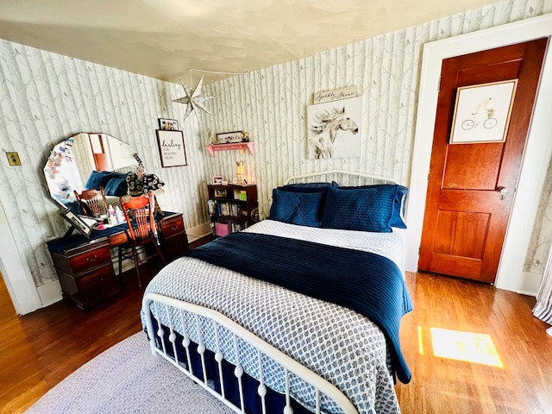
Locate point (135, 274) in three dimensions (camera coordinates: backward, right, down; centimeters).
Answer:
(-279, -170, 82)

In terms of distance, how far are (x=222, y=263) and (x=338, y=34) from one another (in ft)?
7.45

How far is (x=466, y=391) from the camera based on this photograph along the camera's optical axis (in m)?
1.30

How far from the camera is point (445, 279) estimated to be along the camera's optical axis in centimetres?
240

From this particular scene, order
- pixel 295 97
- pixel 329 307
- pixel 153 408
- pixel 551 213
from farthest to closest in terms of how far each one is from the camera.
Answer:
pixel 295 97 > pixel 551 213 > pixel 153 408 > pixel 329 307

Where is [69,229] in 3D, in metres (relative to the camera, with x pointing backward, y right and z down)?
(-2.26, -2.03, 0.22)

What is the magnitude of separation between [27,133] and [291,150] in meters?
2.64

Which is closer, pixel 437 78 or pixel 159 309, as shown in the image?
pixel 159 309

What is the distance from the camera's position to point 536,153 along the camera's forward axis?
188 centimetres

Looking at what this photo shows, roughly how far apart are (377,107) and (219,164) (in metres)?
2.40

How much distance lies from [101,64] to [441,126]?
359 cm

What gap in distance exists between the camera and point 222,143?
3494mm

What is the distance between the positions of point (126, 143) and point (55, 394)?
2445 millimetres

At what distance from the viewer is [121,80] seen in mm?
2723

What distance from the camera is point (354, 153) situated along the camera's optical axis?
2562 millimetres

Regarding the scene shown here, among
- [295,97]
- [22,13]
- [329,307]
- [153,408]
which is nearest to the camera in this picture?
[329,307]

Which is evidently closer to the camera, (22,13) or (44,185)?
(22,13)

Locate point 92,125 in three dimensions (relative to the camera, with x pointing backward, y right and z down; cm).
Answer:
(-254, -203, -90)

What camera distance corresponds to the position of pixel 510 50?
1.86 meters

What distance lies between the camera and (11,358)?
169 centimetres

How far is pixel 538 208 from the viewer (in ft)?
6.43

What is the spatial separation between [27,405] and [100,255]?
1.12 meters

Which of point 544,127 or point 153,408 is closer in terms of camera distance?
point 153,408
